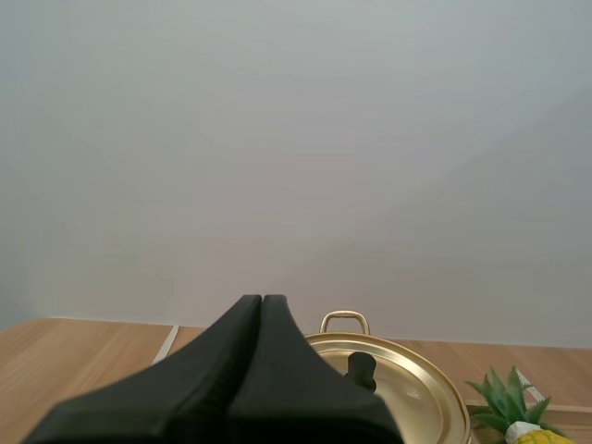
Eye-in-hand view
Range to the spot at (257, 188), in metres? 0.457 metres
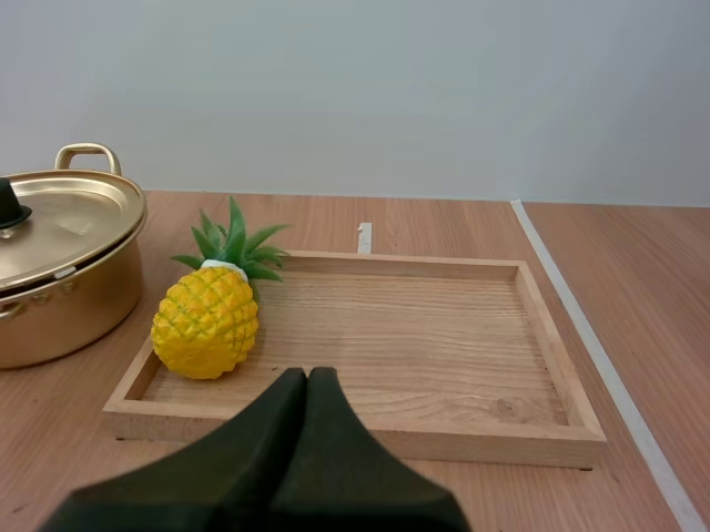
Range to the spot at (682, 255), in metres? 0.390 metres
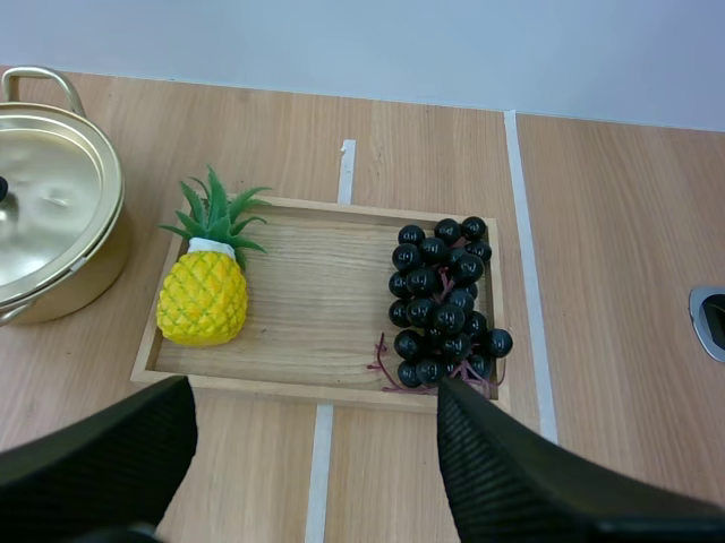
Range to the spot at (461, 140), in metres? 0.433 metres
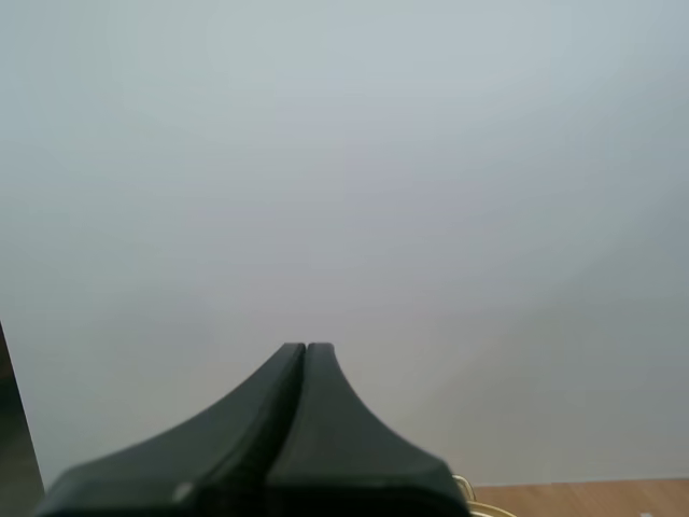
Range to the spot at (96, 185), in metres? 0.493 metres
